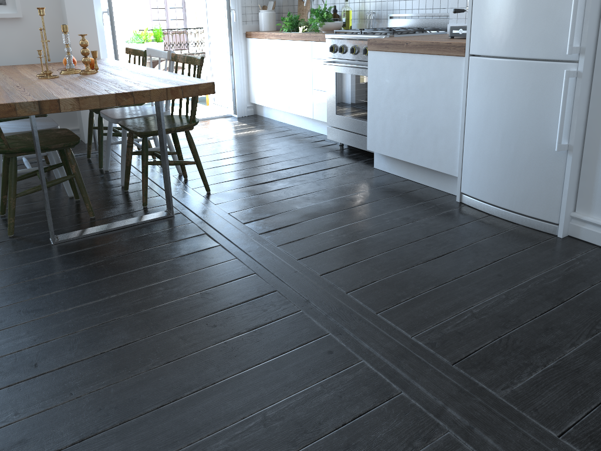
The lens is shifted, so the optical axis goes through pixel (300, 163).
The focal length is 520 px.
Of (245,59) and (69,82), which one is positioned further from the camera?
(245,59)

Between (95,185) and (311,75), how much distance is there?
80.3 inches

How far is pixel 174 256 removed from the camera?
2.35m

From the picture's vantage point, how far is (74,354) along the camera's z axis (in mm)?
1687

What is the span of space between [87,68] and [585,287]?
2.98 meters

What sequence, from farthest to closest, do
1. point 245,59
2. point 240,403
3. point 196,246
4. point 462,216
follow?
point 245,59, point 462,216, point 196,246, point 240,403

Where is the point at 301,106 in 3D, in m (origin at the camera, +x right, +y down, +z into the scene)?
(0.01, -0.52, 4.73)

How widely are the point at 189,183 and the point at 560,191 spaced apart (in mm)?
2164

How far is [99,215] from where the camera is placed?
113 inches

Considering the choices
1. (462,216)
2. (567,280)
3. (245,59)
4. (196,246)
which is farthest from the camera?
(245,59)

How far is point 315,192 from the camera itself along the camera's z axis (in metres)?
3.14

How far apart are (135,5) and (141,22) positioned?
0.40 metres

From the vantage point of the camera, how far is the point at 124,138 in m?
3.31

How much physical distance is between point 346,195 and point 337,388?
1.66m

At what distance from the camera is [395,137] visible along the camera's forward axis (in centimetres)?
327

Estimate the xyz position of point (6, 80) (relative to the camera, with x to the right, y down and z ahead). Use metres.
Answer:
(-1.73, -0.49, 3.05)

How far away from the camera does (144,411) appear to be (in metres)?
1.43

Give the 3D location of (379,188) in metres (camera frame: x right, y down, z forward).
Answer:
(0.48, 0.15, 3.16)

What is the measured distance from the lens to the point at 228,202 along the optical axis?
119 inches

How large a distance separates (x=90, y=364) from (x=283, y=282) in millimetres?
768

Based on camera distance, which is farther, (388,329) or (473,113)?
(473,113)

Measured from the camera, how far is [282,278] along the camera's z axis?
83.7 inches
